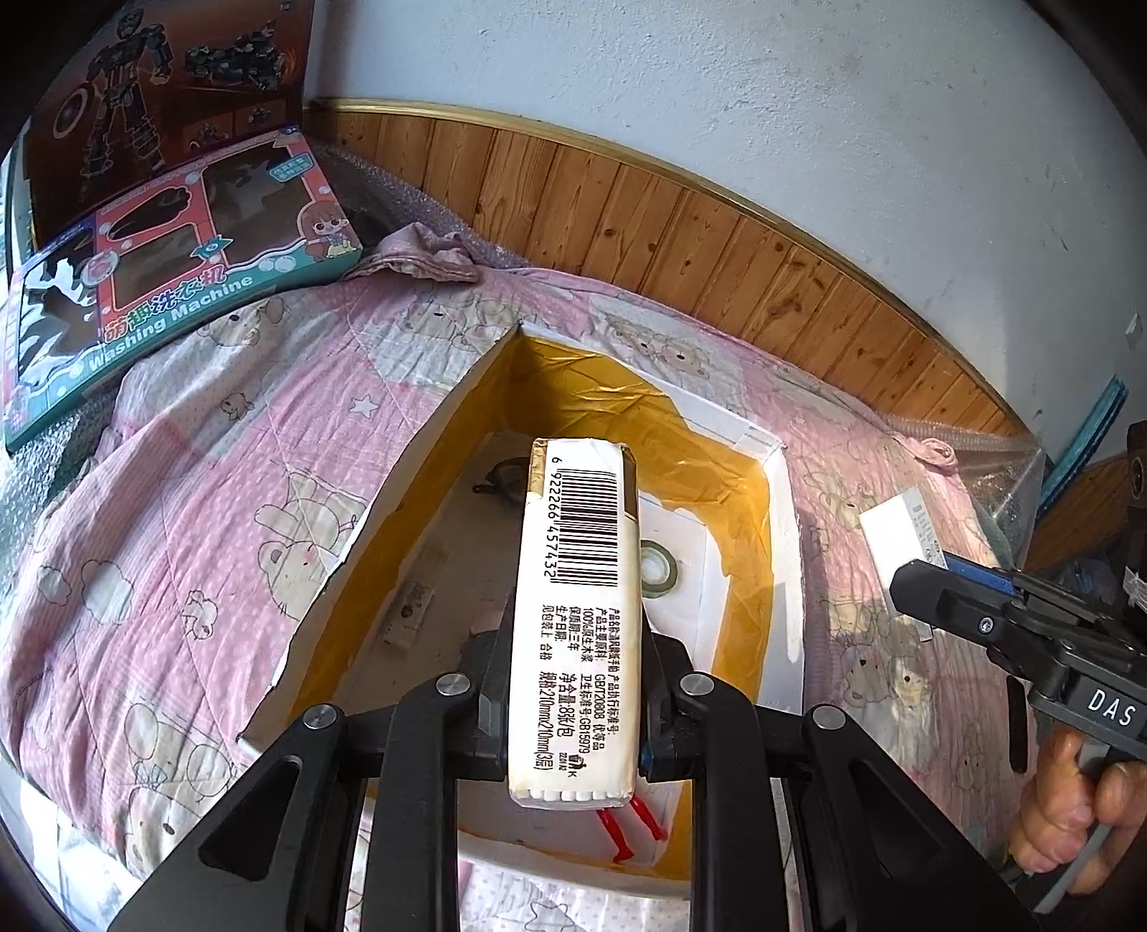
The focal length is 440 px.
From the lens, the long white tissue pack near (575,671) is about 0.074 m away.
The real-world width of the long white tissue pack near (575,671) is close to 0.023 m.
